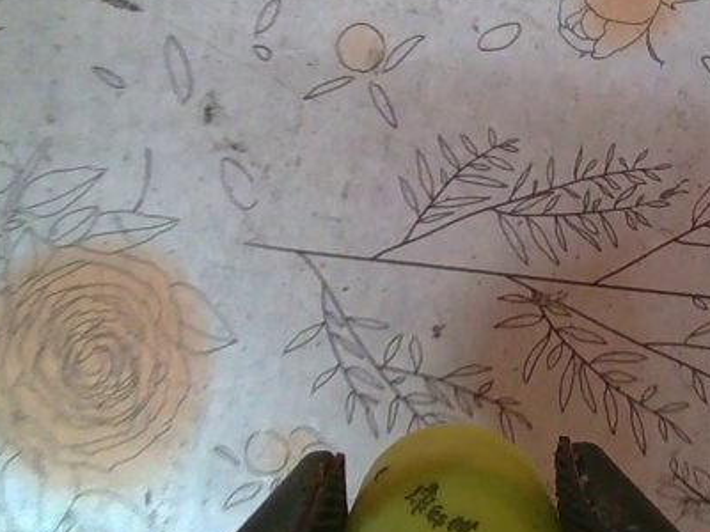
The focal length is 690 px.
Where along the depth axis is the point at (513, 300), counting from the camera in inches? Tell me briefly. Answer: 4.8 inches or so.
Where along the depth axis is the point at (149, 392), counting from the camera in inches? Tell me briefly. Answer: 5.3 inches or so.
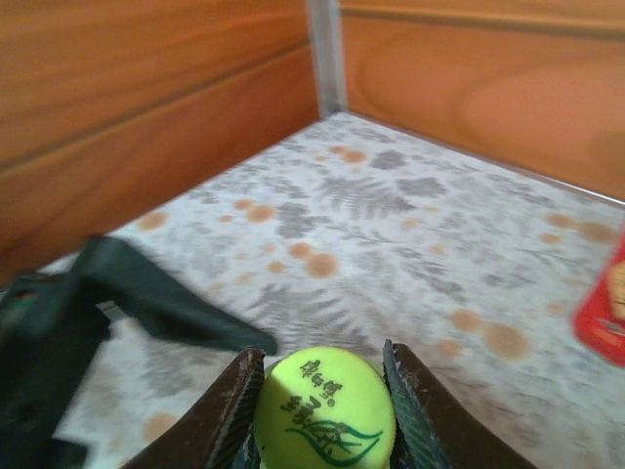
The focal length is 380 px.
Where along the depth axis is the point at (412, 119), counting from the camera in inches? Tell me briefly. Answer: 28.0 inches or so.
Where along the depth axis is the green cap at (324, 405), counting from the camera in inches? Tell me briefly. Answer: 2.8 inches or so.
